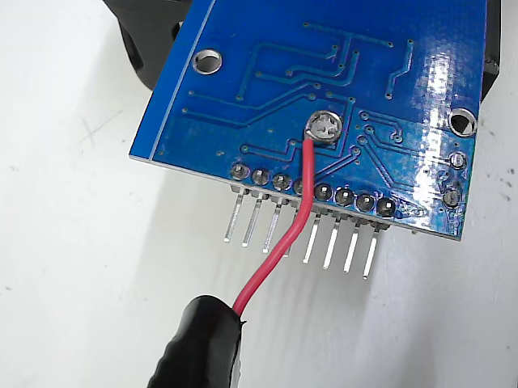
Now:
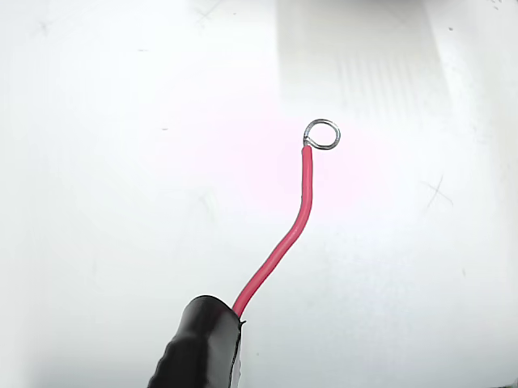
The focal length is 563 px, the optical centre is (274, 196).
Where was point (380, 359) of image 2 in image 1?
out of view
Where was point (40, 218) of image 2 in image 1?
out of view
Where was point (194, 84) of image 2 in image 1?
[48, 239]
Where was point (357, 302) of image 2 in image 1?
out of view
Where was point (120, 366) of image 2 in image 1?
out of view
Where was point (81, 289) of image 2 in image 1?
out of view
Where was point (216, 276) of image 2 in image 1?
out of view
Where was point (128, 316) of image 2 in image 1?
out of view
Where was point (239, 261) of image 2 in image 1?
out of view
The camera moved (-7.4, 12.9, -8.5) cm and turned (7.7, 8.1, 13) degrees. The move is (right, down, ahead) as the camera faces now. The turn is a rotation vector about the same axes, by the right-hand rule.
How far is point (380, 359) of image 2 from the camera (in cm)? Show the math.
Same point in image 1: out of view, so can't triangulate
Estimated depth ≈ 22.1 cm
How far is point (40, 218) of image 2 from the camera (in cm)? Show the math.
Same point in image 1: out of view, so can't triangulate
Estimated depth ≈ 25.2 cm
